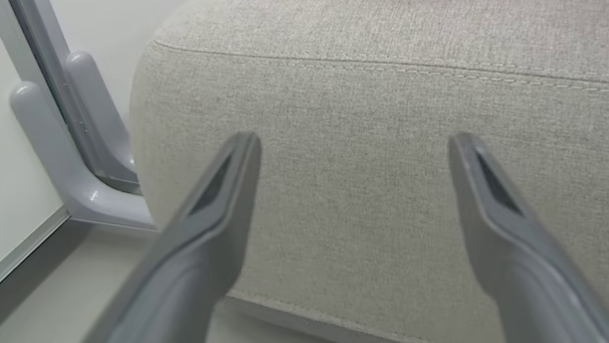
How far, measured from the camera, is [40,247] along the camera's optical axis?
736mm

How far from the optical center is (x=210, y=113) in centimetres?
34.8

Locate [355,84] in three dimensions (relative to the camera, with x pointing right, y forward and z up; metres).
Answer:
(0.031, 0.293, 0.052)

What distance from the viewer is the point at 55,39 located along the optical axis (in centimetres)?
61.6

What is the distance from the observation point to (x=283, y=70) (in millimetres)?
317

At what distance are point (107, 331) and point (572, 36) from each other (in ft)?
0.865

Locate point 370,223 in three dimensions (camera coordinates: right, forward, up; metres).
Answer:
(0.044, 0.323, -0.034)

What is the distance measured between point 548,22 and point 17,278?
0.706 meters

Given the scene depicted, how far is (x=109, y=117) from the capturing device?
2.282 feet

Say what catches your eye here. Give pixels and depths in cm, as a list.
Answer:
- grey seat (530, 148): 25.0 cm

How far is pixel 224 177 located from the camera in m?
0.095

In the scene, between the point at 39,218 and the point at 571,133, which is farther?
the point at 39,218

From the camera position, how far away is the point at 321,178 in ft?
1.055

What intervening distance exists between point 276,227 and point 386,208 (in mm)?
94

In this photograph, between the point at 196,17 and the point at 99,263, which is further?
the point at 99,263

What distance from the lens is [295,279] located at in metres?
0.396

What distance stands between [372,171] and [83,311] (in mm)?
479

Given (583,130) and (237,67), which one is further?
(237,67)
